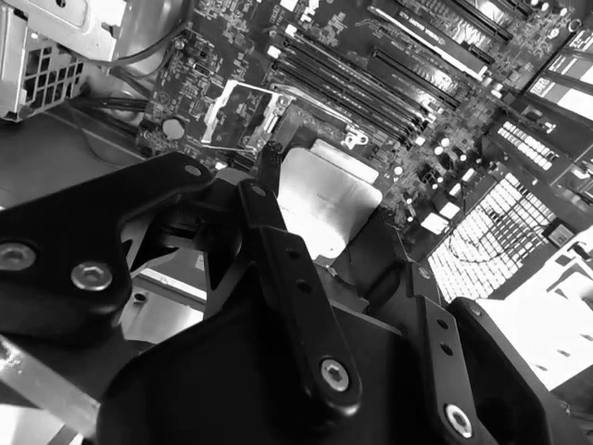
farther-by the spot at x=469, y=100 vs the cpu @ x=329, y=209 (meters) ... 0.176
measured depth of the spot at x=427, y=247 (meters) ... 0.377
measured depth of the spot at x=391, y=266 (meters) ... 0.126
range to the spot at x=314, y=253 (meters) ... 0.159
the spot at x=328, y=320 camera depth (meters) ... 0.072
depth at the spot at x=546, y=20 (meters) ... 0.290
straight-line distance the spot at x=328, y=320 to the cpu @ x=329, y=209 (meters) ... 0.081
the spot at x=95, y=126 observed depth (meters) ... 0.358
